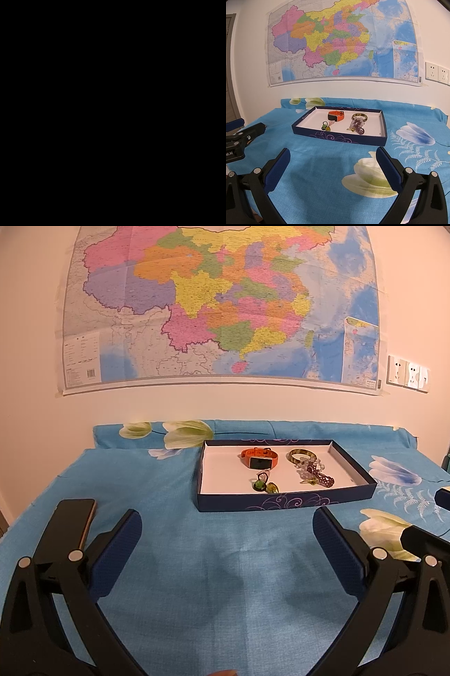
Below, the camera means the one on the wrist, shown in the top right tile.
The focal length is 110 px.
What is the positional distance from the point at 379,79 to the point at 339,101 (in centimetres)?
22.6

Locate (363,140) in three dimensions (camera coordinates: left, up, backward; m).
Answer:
(-0.068, -0.074, -0.269)

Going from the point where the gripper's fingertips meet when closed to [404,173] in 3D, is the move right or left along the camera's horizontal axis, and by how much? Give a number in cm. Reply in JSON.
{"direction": "right", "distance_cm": 5.7}

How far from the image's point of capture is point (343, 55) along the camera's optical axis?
1.492 ft

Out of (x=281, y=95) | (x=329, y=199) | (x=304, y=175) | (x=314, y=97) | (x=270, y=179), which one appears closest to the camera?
(x=270, y=179)

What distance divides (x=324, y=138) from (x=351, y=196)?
0.616 ft

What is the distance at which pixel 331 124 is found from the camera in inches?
14.98

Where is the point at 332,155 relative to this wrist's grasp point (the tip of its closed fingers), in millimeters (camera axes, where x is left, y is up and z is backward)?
(7, -61, -119)

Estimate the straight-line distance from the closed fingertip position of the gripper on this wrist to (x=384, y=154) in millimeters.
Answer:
64

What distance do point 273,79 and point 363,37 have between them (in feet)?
2.055

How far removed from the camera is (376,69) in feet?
1.439

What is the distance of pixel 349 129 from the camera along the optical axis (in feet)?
1.128

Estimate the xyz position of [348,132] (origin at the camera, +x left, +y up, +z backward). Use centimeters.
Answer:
(-3.4, -6.5, -33.0)

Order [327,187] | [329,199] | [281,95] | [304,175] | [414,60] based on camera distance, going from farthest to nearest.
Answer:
[281,95]
[414,60]
[304,175]
[327,187]
[329,199]

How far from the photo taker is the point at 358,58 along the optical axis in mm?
441

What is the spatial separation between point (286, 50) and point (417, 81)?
0.738 m

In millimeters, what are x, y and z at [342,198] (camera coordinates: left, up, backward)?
(-10, -150, -141)

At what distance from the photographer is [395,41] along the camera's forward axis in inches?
13.91

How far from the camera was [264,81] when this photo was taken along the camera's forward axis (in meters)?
0.652

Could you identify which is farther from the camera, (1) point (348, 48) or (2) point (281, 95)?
(2) point (281, 95)

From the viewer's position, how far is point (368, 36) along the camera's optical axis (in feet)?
1.248

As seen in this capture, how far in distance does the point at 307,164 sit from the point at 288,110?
39.8 centimetres

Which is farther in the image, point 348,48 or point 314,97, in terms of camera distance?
point 314,97

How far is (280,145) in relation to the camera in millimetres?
277

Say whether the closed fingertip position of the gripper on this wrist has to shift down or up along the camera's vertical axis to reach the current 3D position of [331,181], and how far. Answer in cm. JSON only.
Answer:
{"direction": "down", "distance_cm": 9.2}

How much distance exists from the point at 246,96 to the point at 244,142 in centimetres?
112.4

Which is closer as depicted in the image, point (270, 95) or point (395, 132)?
point (395, 132)
